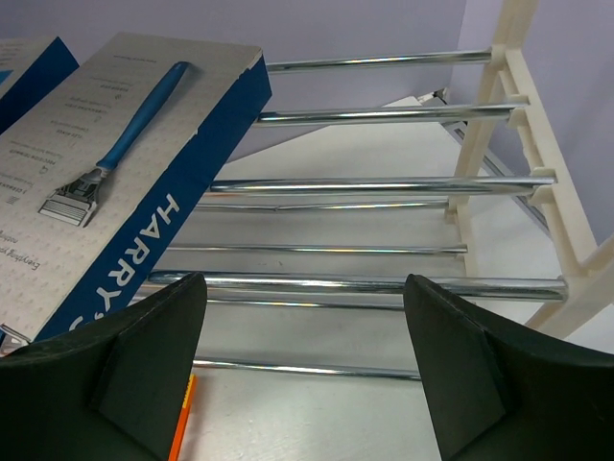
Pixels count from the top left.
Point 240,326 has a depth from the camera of 365 millimetres.
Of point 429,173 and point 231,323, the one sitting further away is point 429,173.
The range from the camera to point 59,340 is 83 millimetres.
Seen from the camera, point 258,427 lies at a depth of 312 millimetres.
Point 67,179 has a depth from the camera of 179 millimetres.
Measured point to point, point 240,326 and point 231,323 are 9 millimetres apart.
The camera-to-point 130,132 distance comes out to 192 millimetres.
